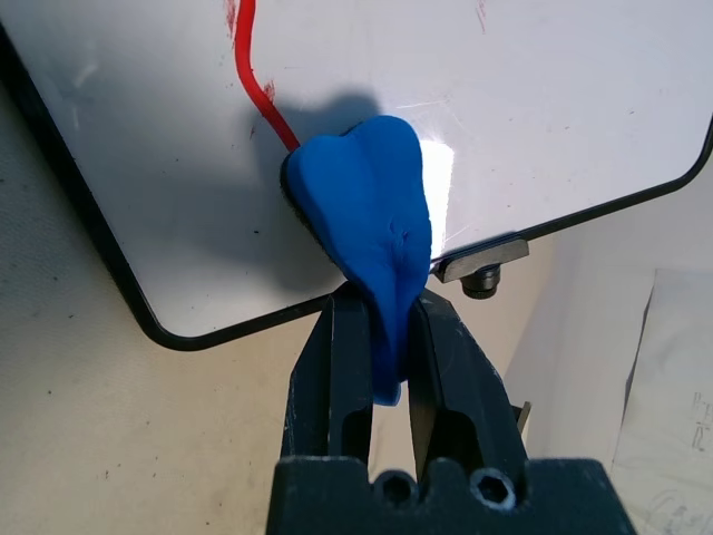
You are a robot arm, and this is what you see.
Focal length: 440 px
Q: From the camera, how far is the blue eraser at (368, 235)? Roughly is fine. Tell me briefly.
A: It's about 103 millimetres away.
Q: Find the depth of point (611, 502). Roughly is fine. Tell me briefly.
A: The depth is 59 millimetres.
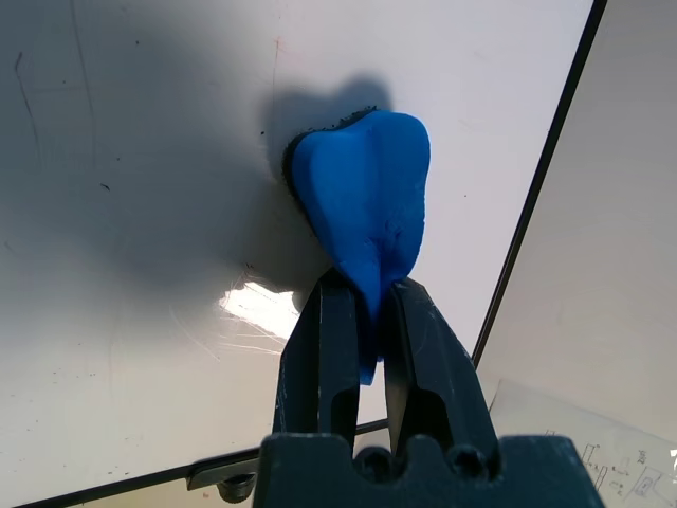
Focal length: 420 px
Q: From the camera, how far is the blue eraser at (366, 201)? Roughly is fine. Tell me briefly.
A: It's about 104 millimetres away.
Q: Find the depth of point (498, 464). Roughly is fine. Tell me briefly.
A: The depth is 63 millimetres.
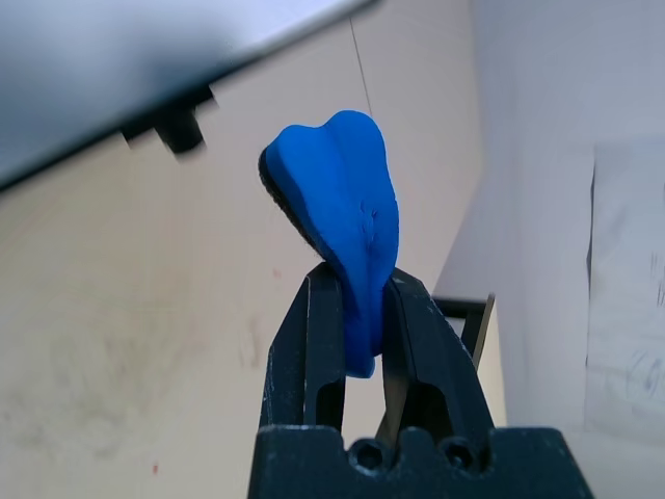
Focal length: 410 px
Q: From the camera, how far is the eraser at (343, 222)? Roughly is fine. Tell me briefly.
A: It's about 104 millimetres away.
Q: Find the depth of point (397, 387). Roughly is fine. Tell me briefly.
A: The depth is 90 millimetres.
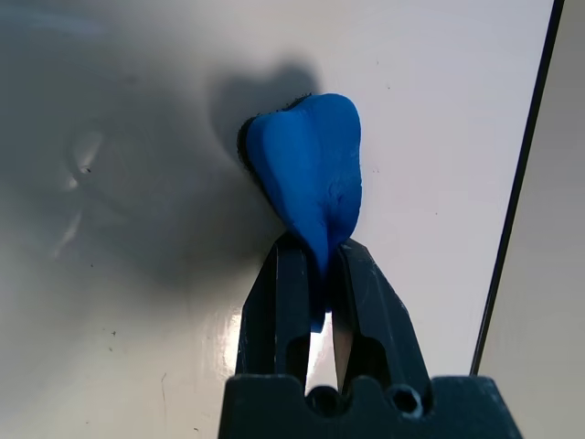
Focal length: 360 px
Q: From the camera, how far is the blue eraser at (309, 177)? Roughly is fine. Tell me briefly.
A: It's about 106 millimetres away.
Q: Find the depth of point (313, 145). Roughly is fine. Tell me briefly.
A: The depth is 105 millimetres.
